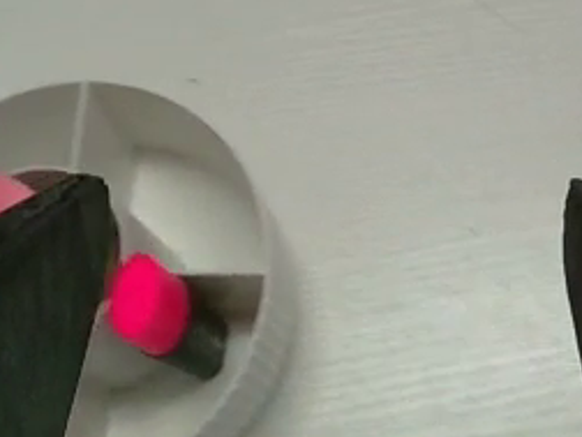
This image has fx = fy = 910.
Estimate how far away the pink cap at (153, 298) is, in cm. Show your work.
Actual span ≈ 2.3 cm
Endpoints: (128, 338), (170, 272)
Span in the image = sqrt((170 - 128)^2 + (338 - 272)^2) = 78 px
Distance = focal length * actual span / span in the image = 910 * 2.3 / 78 = 26.8 cm
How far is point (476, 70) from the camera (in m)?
0.442
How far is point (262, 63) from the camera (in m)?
0.451
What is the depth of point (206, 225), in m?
0.406
